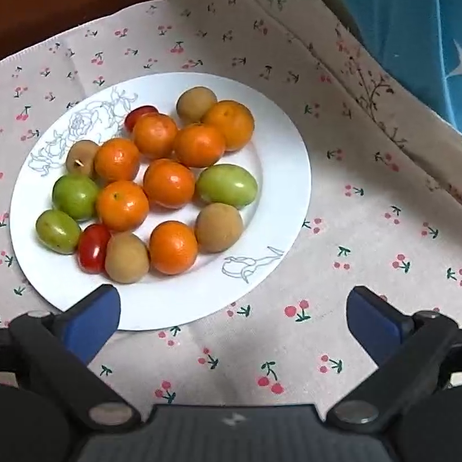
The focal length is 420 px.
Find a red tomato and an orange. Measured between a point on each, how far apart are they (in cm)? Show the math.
Red tomato: at (94, 237), depth ≈ 23.4 cm
Orange: at (171, 242), depth ≈ 21.9 cm
Gap in the image plane ≈ 4.9 cm
Depth gap = 23.4 - 21.9 = 1.5 cm
Total distance = sqrt(gap in the image plane^2 + depth gap^2) = sqrt(4.9^2 + 1.5^2) = 5.1 cm
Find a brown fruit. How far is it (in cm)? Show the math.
Position in the image: (125, 255)
Edge pixels: (127, 233), (127, 283)
Span in the image = 283 - 233 = 50 px
Real span ≈ 2.8 cm
Distance = focal length * real span / span in the image = 420 * 2.8 / 50 = 23.5 cm
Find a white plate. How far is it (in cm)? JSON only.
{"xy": [156, 303], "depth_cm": 21.9}
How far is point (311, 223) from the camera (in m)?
0.246
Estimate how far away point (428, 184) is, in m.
0.232
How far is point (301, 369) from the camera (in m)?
0.202
